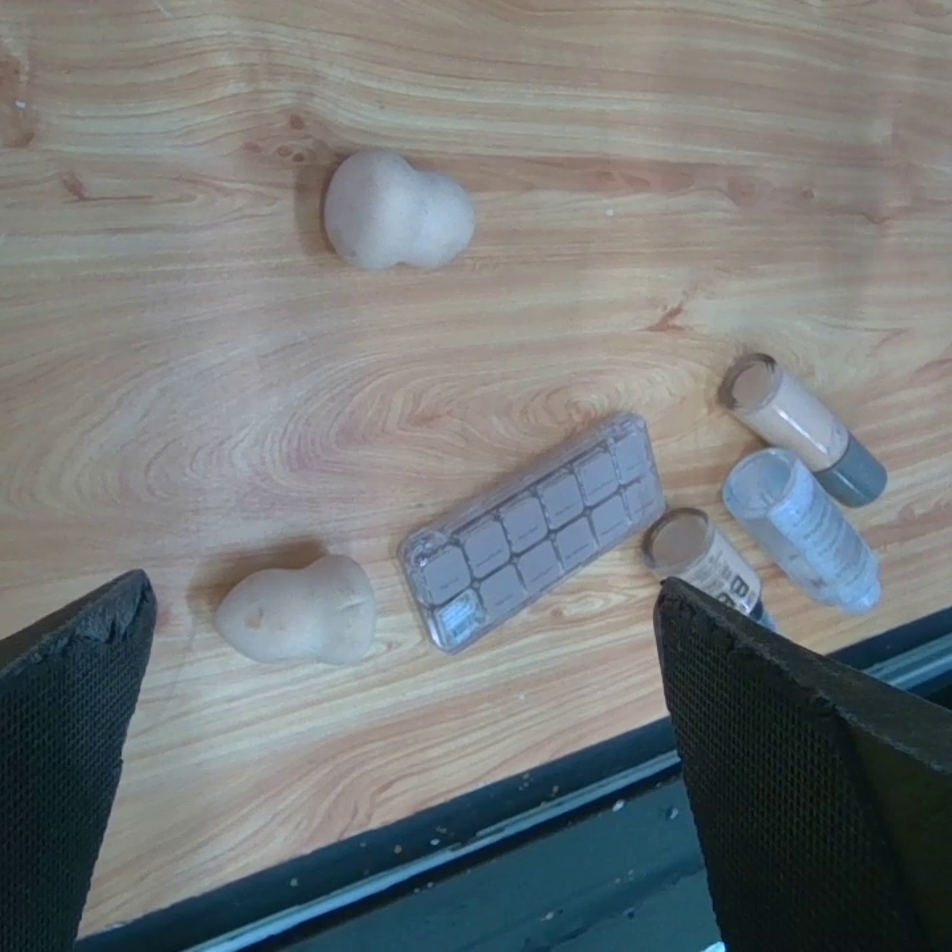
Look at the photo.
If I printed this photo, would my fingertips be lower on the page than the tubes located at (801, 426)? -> yes
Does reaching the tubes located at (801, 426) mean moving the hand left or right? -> right
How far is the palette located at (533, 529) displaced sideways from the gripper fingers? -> 2in right
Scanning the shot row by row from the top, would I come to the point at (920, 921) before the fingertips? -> no
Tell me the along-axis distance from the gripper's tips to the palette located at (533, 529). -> 5in
